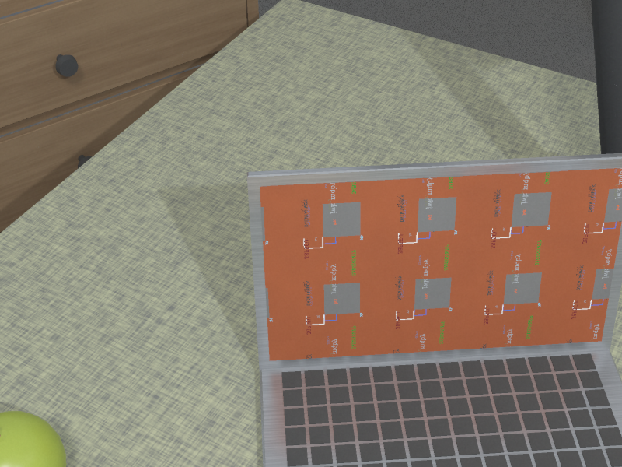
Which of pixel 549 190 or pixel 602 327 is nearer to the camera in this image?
pixel 549 190

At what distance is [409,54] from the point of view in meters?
1.188

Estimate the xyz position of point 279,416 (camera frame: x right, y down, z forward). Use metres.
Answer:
(-0.025, 0.147, 0.767)

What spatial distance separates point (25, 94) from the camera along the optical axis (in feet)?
3.929

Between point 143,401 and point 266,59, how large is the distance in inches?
20.96

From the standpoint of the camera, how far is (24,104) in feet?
3.953

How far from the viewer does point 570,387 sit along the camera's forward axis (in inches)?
30.91

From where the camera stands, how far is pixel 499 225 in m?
0.745

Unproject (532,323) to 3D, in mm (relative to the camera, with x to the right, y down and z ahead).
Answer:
(185, 75, 797)

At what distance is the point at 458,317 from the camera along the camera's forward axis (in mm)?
789

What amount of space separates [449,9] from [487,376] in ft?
6.804

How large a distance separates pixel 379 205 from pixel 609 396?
0.251m

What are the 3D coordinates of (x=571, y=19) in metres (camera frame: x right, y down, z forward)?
(0.728, -0.596, 2.664)

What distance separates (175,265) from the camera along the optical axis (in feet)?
2.997

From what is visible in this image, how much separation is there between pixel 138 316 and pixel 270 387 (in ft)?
0.508

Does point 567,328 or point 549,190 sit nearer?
point 549,190

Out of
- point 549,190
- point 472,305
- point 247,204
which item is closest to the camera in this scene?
point 549,190

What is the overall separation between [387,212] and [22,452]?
0.319 m

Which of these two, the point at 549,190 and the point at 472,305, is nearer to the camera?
the point at 549,190

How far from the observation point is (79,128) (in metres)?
1.274

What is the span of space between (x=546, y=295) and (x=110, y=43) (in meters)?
0.698

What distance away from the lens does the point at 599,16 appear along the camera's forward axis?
0.776 metres

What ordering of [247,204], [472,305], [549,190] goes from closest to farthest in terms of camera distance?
[549,190] < [472,305] < [247,204]
